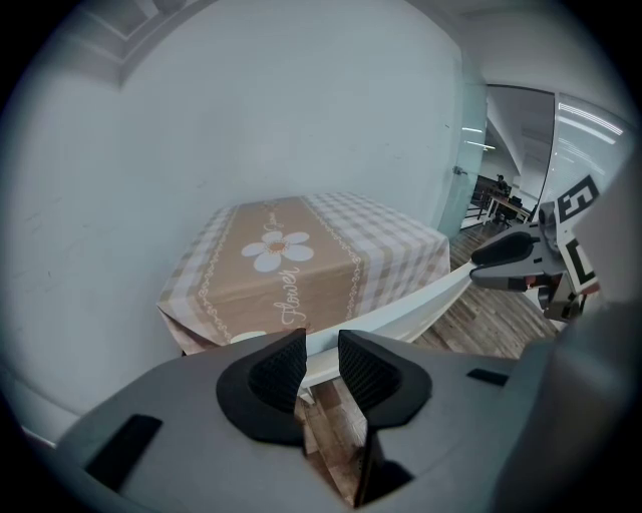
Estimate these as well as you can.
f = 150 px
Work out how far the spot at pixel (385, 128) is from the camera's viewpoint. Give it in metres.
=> Close to 0.776 m.
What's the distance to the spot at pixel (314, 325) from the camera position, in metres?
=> I'd estimate 0.374 m.
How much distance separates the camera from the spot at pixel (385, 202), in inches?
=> Approximately 42.8 in.
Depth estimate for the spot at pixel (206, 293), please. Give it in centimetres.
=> 23.4 cm from the camera.
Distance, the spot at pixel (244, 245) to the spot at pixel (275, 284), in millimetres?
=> 164 mm
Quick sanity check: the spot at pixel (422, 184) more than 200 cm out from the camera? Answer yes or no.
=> no
